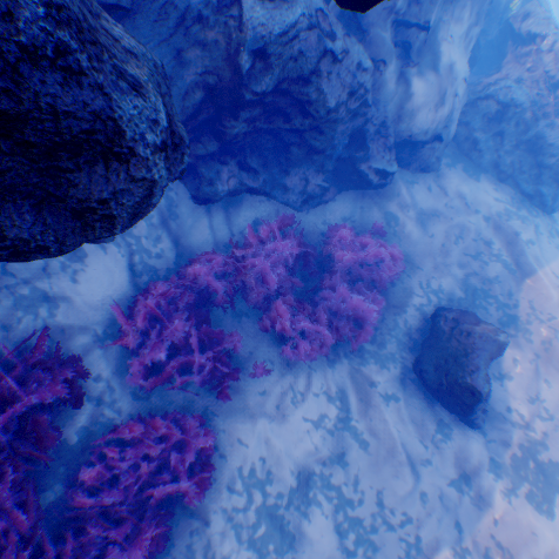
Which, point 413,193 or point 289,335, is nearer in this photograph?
point 289,335

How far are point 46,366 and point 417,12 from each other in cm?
933

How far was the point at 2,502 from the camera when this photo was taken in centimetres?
375

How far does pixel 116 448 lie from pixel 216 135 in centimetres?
493

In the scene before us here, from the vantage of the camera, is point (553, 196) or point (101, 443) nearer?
point (101, 443)

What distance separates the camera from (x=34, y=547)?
3789mm

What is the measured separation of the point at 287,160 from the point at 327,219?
62.0 inches

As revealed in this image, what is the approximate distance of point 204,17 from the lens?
4984mm

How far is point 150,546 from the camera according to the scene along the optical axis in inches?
182

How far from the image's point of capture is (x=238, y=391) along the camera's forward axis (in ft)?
20.6

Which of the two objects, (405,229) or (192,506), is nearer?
(192,506)

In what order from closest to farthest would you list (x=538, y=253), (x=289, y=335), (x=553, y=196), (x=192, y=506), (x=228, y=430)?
(x=192, y=506) → (x=228, y=430) → (x=289, y=335) → (x=538, y=253) → (x=553, y=196)

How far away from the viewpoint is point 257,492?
5.78 meters

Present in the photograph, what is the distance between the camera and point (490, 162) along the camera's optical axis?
1016 cm

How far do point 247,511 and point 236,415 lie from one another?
134 centimetres

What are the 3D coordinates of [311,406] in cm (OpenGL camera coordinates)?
(57, -222, -666)

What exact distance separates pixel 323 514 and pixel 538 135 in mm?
10604

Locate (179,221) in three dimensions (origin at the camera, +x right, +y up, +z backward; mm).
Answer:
(-1878, 1104, -7073)

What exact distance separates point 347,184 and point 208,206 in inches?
131

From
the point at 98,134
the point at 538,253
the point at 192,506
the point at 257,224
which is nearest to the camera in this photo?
the point at 98,134

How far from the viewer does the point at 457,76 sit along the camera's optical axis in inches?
336

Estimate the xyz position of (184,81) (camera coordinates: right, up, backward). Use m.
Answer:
(-1.34, 2.83, -5.30)

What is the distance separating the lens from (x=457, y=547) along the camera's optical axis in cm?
624
